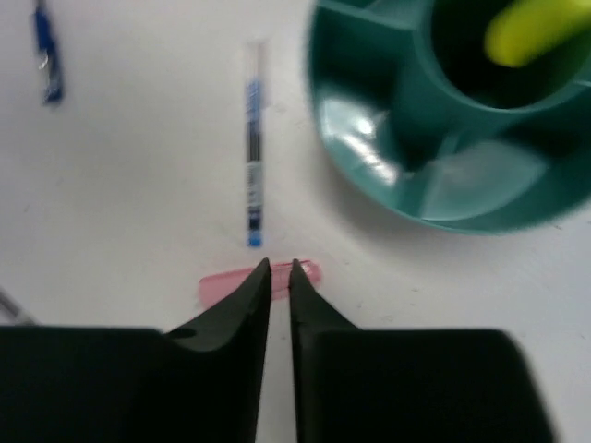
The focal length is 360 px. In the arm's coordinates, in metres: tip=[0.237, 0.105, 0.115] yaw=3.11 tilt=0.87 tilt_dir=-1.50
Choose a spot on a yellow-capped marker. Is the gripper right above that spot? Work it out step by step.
Yellow-capped marker: at (528, 28)
Where the gripper would land: (304, 248)
Error right in the picture ≈ 0.090 m
Error up in the picture ≈ 0.089 m
Picture right, in the arm's axes = (cos(yaw), sin(yaw)) = (cos(3.11), sin(3.11)) = (-1.000, 0.032)
Picture up, in the arm's axes = (-sin(yaw), cos(yaw)) = (-0.032, -1.000)
Move = error right × picture right + error up × picture up = 0.090 × (-1.000, 0.032) + 0.089 × (-0.032, -1.000) = (-0.093, -0.086) m
Goal = tip + move = (0.237, 0.105) + (-0.093, -0.086) = (0.144, 0.019) m
Distance to move = √((-0.093)² + (-0.086)²) = 0.127 m
Lined up (within 0.02 m)? 0.127 ≥ 0.02, so no
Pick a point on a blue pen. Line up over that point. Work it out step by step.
Blue pen: at (50, 66)
Where the gripper would land: (304, 248)
Error right in the picture ≈ -0.188 m
Error up in the picture ≈ 0.130 m
Picture right, in the arm's axes = (cos(yaw), sin(yaw)) = (cos(3.11), sin(3.11)) = (-1.000, 0.032)
Picture up, in the arm's axes = (-sin(yaw), cos(yaw)) = (-0.032, -1.000)
Move = error right × picture right + error up × picture up = -0.188 × (-1.000, 0.032) + 0.130 × (-0.032, -1.000) = (0.184, -0.136) m
Goal = tip + move = (0.237, 0.105) + (0.184, -0.136) = (0.421, -0.031) m
Distance to move = √(0.184² + (-0.136)²) = 0.229 m
Lined up before moving (within 0.02 m)? 0.229 ≥ 0.02, so no
